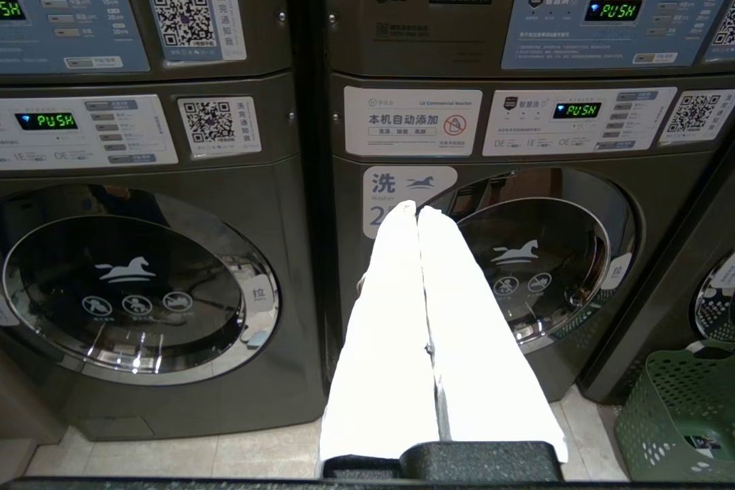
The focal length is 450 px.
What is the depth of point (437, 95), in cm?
62.5
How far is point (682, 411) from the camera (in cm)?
130.2
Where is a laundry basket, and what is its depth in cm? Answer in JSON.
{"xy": [712, 420], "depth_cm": 130.8}
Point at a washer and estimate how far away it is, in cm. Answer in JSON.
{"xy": [126, 266], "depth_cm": 81.5}
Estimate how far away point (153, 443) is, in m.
1.251
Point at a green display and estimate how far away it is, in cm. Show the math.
Position in the image: (35, 121)
Edge pixels: (18, 121), (75, 121)
Size in pixels = 75 - 18 = 57 px
Physical size ≈ 7.2 cm
Depth = focal length · physical size / size in pixels = 450 · 7.2 / 57 = 56.8 cm
